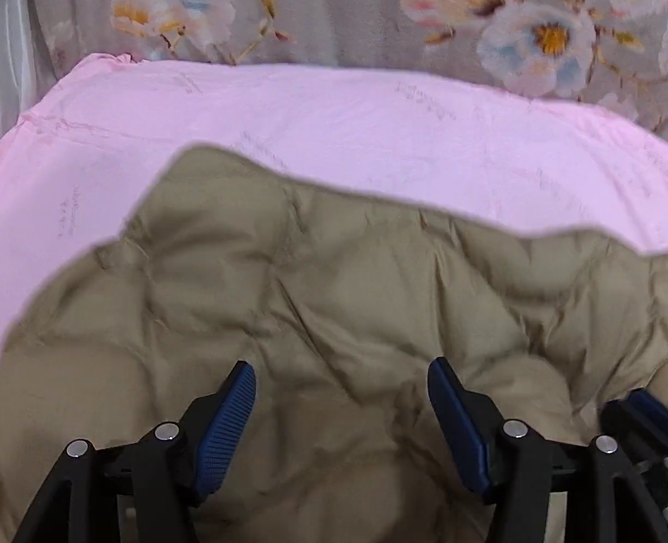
**Tell me the distance from the viewpoint to the point at (x=260, y=272). (in centimetres)**
14.8

**Find the distance between the point at (x=542, y=160) and the camera. (in centimetres)**
33.7

**How far is the point at (x=450, y=261) from where the picture was taken (centimetres)?**
14.4

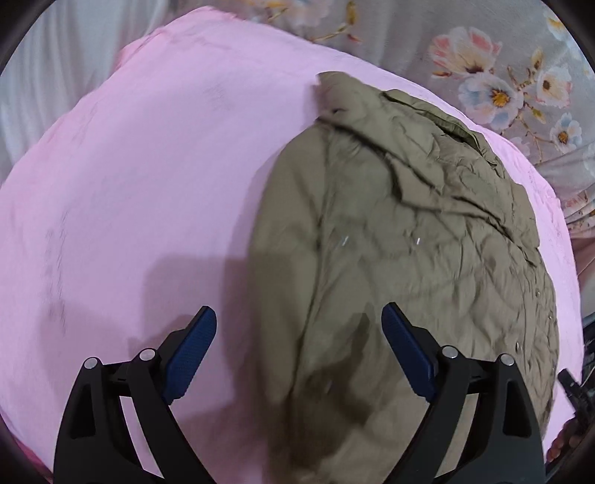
**Tell me the distance from the viewpoint to the point at (x=442, y=252). (in centimetres)**
17.1

**Find the distance between the point at (x=162, y=82) and the camera. (in centimetres)**
26.0

**How far is the point at (x=317, y=296) from where the picture was taken (centimetres)?**
13.2

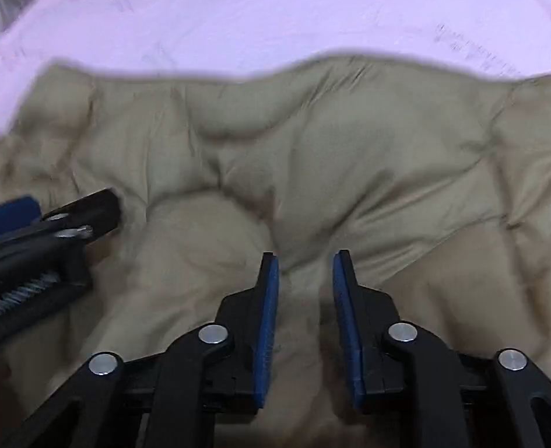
**Tell me the distance from the viewpoint to the point at (x=21, y=130). (in centimetres)**
21.4

**Find the distance between the point at (x=96, y=175) and the camera. (in centimetres)**
17.9

**How far is the point at (x=389, y=161) from where the picture was taken (centimetres)?**
12.7

